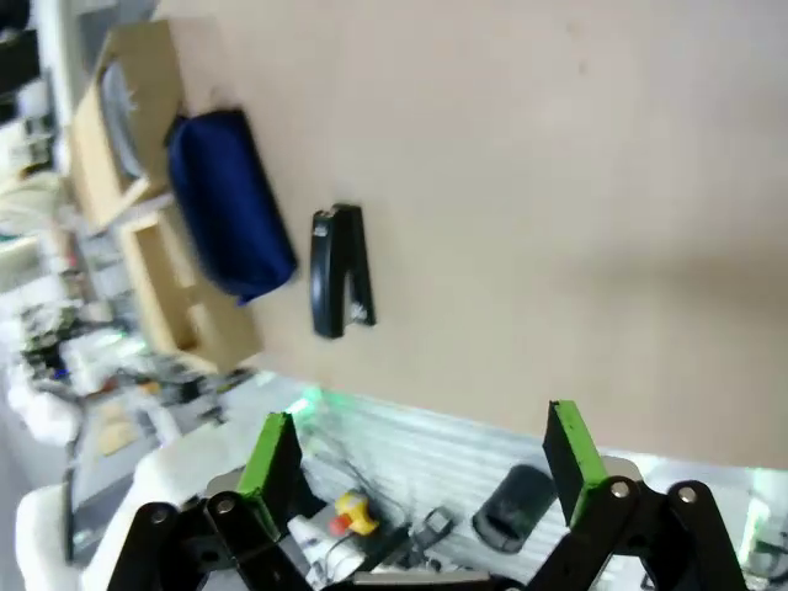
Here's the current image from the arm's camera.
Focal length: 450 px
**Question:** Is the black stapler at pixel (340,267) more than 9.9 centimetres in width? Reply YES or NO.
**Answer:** NO

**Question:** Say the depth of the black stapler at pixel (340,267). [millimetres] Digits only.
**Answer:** 382

